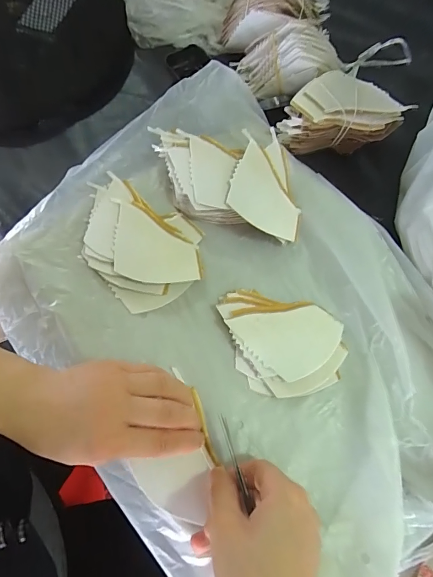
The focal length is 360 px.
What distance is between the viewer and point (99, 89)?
43.8cm

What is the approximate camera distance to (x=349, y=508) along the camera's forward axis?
0.272m

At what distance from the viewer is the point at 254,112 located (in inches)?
15.87

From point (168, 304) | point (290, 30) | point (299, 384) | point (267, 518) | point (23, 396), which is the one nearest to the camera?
point (267, 518)

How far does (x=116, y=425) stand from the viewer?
24.2 centimetres

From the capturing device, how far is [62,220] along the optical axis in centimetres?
35.2

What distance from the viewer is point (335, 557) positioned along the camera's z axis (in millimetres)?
259

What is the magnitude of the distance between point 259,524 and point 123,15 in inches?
22.58

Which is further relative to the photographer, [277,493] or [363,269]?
[363,269]

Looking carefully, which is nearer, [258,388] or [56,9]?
[258,388]

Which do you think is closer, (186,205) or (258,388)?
(258,388)

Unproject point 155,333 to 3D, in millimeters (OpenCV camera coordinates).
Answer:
(-54, 40, 320)

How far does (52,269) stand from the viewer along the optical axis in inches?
13.06

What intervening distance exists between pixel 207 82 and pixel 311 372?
31.6cm

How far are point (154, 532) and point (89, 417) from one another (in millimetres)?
110

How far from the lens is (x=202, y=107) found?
38.3cm

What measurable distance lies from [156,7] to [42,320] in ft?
1.275

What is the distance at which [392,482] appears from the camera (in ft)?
0.889

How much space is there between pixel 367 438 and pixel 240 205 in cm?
22.3

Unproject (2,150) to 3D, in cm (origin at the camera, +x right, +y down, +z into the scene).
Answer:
(-24.3, -15.8, 40.8)

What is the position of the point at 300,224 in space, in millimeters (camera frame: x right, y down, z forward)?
(83, -63, 352)

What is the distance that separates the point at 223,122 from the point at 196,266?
0.175 metres

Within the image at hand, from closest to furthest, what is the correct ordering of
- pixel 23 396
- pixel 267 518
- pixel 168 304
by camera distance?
pixel 267 518, pixel 23 396, pixel 168 304
